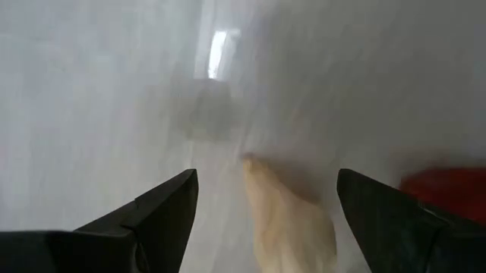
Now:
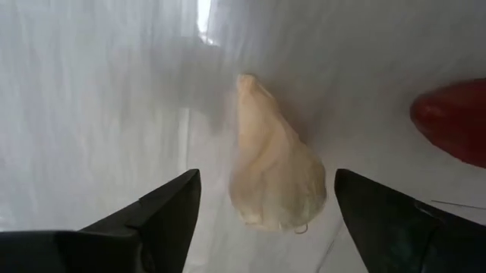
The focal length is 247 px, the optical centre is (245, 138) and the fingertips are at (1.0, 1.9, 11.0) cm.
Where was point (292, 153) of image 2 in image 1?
[292, 211]
